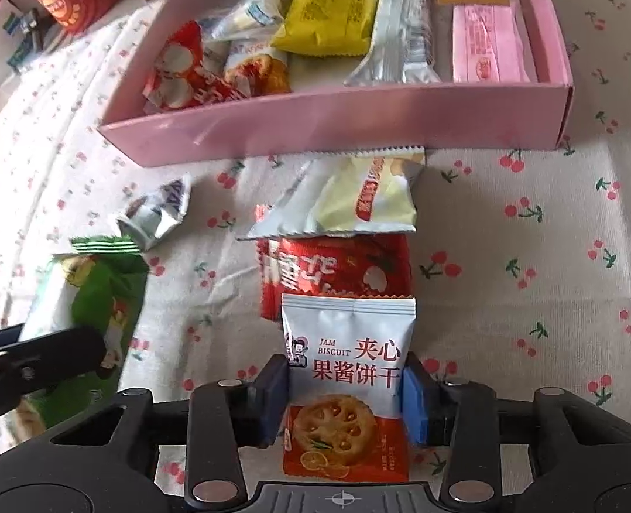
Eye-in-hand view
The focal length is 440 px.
<question>Depth reading at the spot at (171, 409) (centimeters)?</question>
<answer>8.9 cm</answer>
<question>Need the farther of the spot at (314, 132) and the spot at (545, 180) from the camera.</question>
<answer>the spot at (314, 132)</answer>
<question>camera to the spot at (15, 207) distance pls
In centimeters, please.</question>
<answer>31.8 cm</answer>
<question>What's the distance to the spot at (543, 236) from the camera position (centimeters)?</question>
<answer>17.0 cm</answer>
